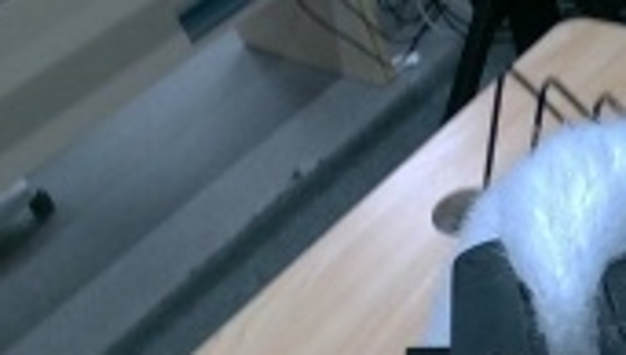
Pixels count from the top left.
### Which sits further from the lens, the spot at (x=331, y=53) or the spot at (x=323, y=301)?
The spot at (x=331, y=53) is the farther one.

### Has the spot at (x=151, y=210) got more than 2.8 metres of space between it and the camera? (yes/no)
no

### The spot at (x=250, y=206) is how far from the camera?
About 1.69 metres from the camera.

